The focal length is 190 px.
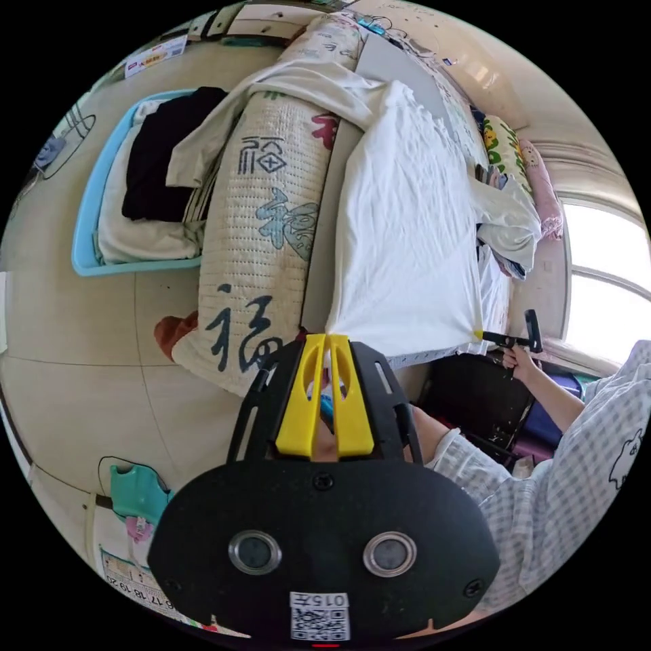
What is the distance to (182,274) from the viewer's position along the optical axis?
464 mm

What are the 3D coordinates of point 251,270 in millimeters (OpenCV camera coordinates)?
(-81, -65, 183)

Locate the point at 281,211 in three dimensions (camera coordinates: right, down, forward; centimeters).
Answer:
(-5.3, -13.5, 18.4)

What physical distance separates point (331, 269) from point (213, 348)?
0.161m

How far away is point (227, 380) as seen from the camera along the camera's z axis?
0.662ft

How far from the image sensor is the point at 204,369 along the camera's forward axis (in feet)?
0.668

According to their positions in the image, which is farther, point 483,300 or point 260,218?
point 483,300

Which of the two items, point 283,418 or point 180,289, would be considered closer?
point 283,418

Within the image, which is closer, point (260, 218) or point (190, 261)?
point (260, 218)

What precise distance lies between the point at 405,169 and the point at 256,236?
285 mm

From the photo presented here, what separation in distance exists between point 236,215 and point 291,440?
0.714 ft

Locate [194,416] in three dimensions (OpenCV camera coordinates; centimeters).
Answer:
(-51.3, 32.1, 57.5)

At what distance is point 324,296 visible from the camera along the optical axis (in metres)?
0.213

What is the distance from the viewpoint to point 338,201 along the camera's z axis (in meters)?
0.197

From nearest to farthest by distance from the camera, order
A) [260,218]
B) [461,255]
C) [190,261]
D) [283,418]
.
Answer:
1. [283,418]
2. [260,218]
3. [190,261]
4. [461,255]

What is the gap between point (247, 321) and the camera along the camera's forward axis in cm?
19.1

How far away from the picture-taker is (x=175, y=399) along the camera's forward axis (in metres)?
0.527

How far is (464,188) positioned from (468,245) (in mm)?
187

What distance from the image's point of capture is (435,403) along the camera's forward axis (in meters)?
1.293

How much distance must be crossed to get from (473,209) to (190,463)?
1432mm

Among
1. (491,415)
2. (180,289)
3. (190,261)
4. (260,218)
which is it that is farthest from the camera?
(491,415)

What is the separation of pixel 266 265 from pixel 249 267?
1.7 cm

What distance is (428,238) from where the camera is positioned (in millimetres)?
292
